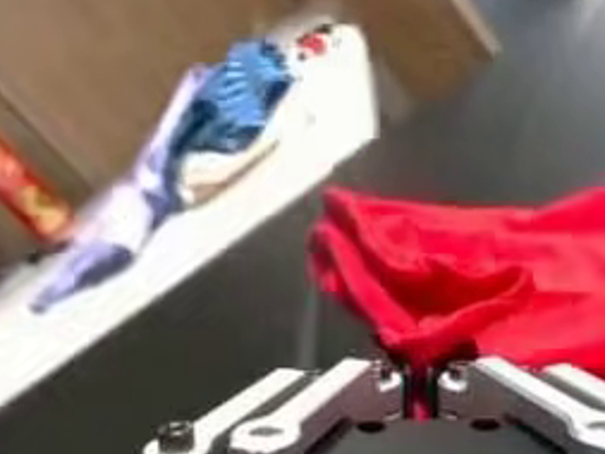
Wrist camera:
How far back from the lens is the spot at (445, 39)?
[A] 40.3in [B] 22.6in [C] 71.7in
A
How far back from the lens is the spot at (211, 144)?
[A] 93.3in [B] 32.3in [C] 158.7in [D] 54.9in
B
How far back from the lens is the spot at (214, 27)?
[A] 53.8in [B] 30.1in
A
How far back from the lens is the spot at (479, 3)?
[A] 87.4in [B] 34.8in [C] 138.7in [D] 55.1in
C
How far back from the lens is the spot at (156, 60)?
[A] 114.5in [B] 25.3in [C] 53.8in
C
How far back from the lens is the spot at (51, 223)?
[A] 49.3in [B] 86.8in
A
